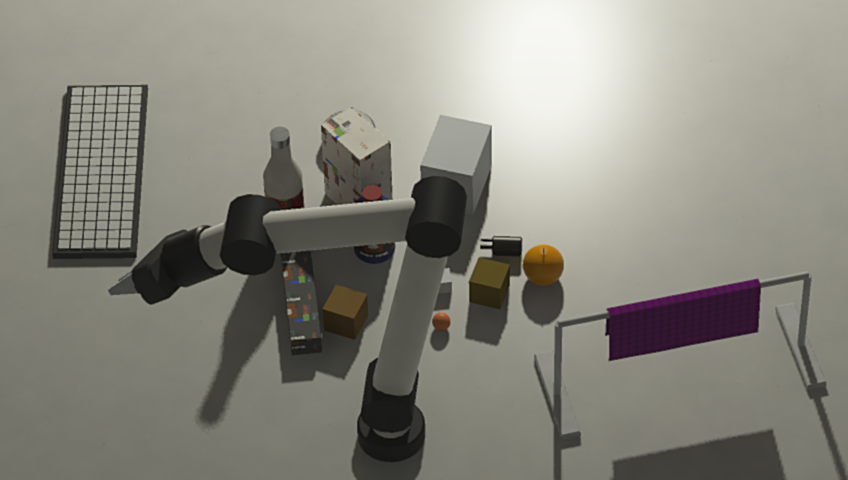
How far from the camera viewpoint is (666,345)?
515.0 centimetres

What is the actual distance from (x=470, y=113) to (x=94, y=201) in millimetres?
621

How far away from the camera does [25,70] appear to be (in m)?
5.659

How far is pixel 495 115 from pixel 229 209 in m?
0.855

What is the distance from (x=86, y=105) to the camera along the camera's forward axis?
558.3cm

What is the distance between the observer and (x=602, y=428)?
516.3cm

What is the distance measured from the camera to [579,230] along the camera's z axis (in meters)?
5.416

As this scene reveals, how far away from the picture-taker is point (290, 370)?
5.245 meters

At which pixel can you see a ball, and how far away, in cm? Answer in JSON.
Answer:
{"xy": [441, 321], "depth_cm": 526.9}

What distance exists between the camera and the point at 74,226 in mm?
5417

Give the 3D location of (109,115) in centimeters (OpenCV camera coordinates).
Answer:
(-50.3, -19.9, 556.8)

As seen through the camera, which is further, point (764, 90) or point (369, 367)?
point (764, 90)

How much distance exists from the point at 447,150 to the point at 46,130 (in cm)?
66.3

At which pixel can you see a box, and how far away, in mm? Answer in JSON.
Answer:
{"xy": [460, 155], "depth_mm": 5397}

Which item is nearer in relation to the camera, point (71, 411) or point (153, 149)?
point (71, 411)

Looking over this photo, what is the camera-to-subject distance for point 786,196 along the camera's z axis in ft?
17.893

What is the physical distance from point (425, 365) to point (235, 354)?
0.288 meters

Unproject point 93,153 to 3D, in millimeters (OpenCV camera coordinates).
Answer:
(-523, -137, 5515)
